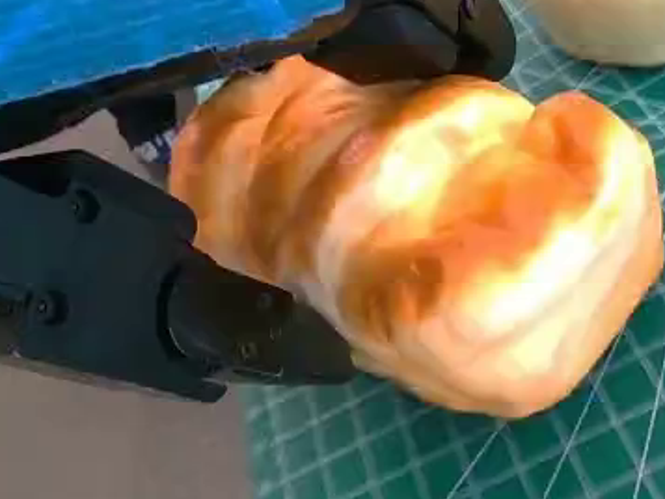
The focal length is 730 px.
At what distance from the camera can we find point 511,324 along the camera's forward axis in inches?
4.03

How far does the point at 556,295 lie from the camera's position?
0.341ft

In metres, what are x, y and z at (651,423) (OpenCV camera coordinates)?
(0.056, 0.031, 0.126)

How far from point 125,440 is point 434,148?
0.125 m

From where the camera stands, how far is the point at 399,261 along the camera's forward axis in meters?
0.110

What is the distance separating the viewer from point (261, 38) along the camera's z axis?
6.9cm

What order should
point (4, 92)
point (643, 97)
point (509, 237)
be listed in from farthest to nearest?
point (643, 97)
point (509, 237)
point (4, 92)

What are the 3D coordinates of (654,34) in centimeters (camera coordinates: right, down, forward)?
(7.0, -4.7, 15.4)

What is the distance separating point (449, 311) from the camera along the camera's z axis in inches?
4.04

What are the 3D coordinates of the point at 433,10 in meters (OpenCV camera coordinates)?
(0.015, -0.036, 0.107)

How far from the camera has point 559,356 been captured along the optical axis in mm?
109

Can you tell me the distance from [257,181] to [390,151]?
2.7 centimetres

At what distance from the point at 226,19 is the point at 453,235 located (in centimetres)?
5.3

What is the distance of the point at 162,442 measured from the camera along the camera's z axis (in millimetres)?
187

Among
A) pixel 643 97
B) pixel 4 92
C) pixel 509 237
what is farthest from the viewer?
pixel 643 97

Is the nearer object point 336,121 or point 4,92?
point 4,92

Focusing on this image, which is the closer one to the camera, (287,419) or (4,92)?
(4,92)

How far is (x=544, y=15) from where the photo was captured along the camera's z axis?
17.2 centimetres

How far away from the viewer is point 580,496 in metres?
0.127

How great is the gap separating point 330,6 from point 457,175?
0.047m

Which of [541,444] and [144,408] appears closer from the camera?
[541,444]

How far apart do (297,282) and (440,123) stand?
0.035 m
